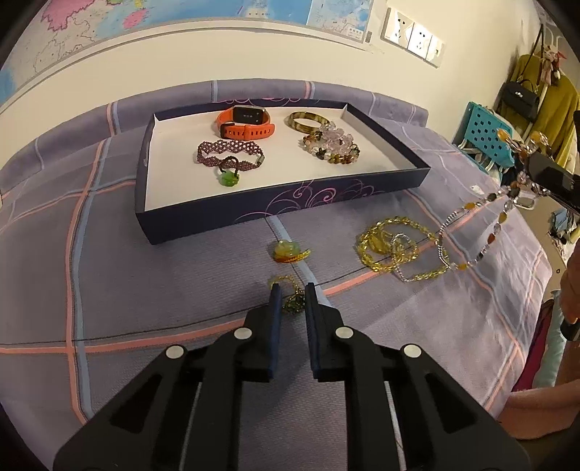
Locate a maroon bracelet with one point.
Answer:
[228, 150]

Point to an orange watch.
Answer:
[245,121]

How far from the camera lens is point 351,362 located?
0.209ft

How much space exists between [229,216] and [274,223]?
3.5 centimetres

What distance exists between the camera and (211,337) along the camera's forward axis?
107mm

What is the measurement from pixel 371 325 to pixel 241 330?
8.7 centimetres

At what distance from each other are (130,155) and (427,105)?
0.741 meters

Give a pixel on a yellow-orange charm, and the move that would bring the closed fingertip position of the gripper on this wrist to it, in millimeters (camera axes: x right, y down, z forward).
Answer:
(290, 252), offset (0, -23, 14)

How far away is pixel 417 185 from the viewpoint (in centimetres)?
24.1

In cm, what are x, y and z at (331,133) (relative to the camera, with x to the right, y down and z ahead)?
(4.8, -12.0, 24.5)

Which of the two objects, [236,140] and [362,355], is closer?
[362,355]

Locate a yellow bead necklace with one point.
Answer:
(395, 246)

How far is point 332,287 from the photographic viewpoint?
14.2 cm

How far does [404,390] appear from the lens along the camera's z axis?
0.053 m

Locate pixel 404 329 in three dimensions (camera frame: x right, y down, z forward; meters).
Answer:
(0.076, 0.065, 0.127)

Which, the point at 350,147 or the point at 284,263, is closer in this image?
the point at 284,263

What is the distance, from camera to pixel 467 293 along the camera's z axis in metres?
0.153

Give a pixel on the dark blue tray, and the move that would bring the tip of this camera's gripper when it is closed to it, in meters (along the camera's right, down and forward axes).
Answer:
(363,190), offset (0.067, -0.075, 0.068)

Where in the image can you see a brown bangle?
[306,121]

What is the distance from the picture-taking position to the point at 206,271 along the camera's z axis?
0.132 m

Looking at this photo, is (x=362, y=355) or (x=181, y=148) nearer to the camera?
(x=362, y=355)

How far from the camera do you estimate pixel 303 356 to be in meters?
0.110

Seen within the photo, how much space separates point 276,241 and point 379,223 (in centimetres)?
9.5
